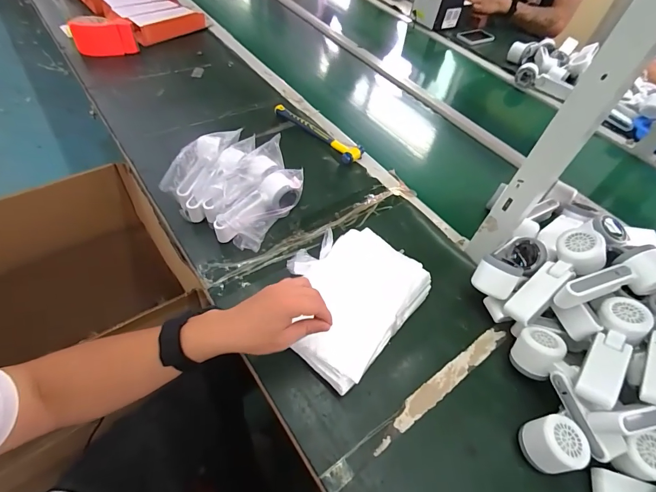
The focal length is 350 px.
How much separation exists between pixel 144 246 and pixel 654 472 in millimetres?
1174

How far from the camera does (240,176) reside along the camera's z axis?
616mm

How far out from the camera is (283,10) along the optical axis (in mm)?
1465

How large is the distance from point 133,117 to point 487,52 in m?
1.223

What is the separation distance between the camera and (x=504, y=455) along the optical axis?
45.0 cm

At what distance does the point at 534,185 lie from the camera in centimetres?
50.0

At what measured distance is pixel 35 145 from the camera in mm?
1734

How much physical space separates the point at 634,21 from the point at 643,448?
0.469 metres

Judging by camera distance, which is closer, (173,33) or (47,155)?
(173,33)

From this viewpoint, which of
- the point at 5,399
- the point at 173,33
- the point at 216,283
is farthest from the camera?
the point at 173,33

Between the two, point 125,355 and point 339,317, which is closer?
point 125,355

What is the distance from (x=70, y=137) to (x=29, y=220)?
4.022 feet

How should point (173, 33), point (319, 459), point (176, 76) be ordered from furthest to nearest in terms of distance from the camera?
point (173, 33) → point (176, 76) → point (319, 459)

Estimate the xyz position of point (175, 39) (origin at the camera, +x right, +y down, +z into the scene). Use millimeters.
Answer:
(-437, -592, 1016)

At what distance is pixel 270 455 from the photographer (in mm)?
977

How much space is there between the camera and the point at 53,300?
1.027 metres

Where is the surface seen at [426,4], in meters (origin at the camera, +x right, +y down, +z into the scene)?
(0.349, -0.857, 1.256)

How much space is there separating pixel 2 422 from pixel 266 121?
70.6cm

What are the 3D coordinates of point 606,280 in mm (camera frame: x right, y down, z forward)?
(369, 46, 469)

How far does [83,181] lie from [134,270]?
14.14 inches

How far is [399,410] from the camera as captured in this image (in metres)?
0.469

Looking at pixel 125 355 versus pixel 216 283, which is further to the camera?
pixel 216 283

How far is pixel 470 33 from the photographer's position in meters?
1.289
